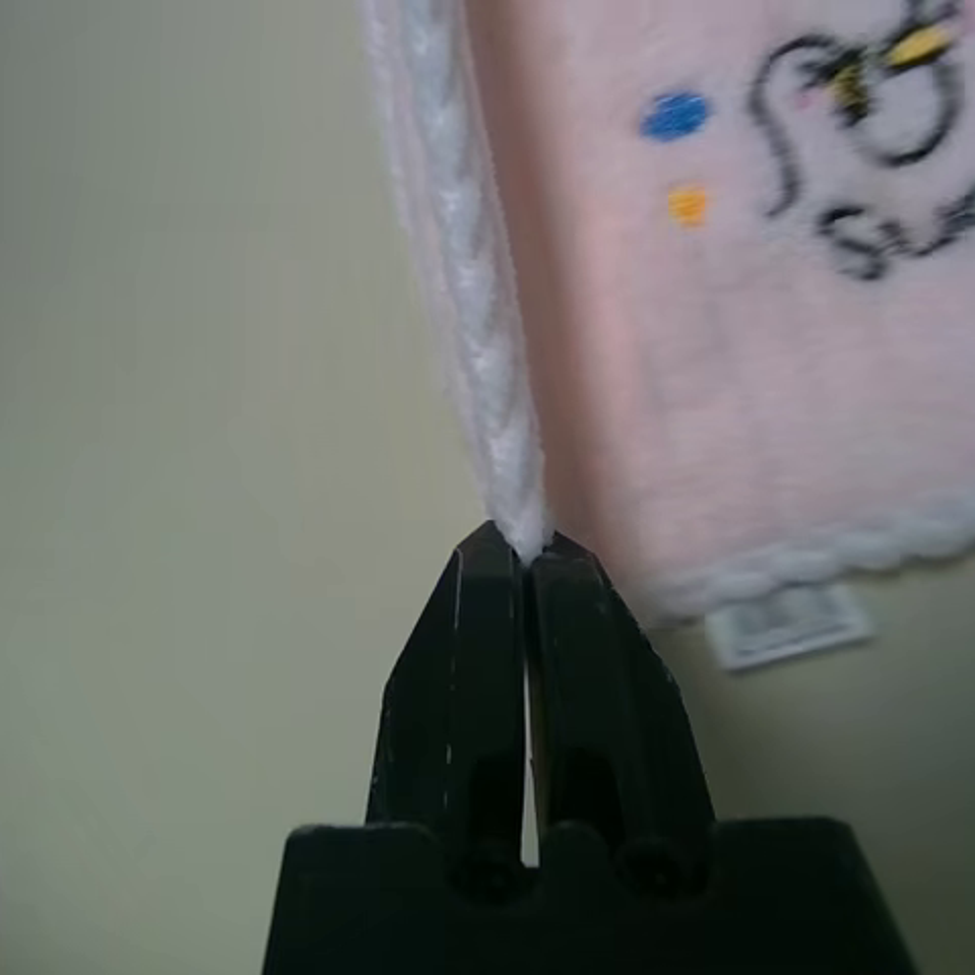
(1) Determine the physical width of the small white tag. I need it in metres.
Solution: 0.011m
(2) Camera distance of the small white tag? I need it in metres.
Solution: 0.135m
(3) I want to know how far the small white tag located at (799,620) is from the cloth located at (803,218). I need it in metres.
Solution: 0.070m
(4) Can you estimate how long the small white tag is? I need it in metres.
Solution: 0.025m
